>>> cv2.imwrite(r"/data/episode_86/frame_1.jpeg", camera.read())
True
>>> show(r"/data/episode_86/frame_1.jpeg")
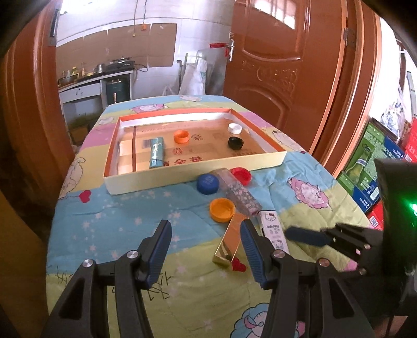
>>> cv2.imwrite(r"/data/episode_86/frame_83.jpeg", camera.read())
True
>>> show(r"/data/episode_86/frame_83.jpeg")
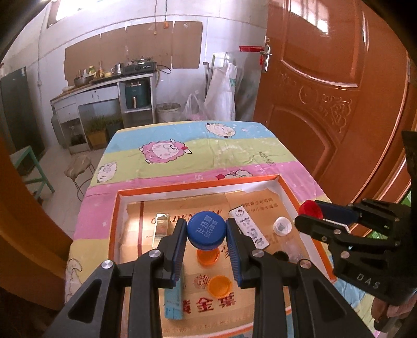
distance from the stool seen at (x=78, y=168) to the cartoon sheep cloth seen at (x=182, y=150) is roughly 98cm
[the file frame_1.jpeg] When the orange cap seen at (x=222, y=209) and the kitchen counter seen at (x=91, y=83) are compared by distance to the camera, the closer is the orange cap.
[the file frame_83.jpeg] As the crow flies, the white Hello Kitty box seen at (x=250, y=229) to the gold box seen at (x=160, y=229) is 13cm.
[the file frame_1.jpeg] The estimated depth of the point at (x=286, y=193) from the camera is 23cm.
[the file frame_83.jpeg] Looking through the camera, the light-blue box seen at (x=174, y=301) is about 14cm away.
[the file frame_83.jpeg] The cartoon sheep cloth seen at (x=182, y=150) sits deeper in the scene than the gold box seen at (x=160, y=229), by 18cm.
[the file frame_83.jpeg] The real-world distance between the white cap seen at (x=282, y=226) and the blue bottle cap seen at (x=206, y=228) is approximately 17cm.
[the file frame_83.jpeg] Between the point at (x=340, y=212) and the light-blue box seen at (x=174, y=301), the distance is 21cm.
